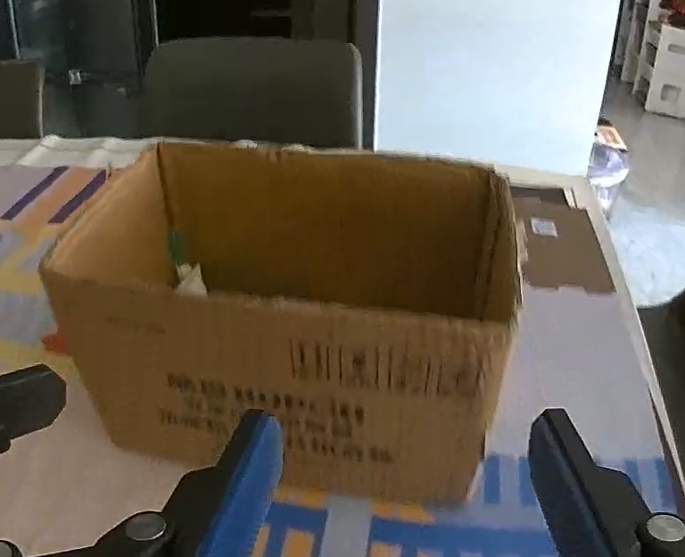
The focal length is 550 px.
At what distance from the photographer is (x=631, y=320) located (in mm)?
425

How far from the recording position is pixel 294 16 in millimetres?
1578

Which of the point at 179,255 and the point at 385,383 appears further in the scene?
the point at 179,255

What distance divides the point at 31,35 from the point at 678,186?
2.830 meters

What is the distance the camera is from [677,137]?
273.1 centimetres

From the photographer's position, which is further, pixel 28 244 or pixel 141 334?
pixel 28 244

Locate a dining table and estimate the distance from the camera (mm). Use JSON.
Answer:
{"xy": [585, 283], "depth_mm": 470}

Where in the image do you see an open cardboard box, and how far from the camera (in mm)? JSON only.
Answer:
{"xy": [300, 319], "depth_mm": 220}

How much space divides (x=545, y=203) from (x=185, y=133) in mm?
546

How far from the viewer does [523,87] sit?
50.80 inches

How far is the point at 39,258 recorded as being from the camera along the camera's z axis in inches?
20.19

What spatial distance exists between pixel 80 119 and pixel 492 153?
1448 mm

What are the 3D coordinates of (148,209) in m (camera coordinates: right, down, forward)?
(-0.132, -0.046, 0.355)

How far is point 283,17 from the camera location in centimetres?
315.6

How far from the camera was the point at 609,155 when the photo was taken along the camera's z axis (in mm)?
1811

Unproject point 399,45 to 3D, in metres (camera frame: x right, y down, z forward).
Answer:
(0.133, -0.586, 1.298)

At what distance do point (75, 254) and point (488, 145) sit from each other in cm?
130.0

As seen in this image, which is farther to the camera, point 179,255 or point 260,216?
point 179,255

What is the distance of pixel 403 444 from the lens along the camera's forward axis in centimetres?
26.1
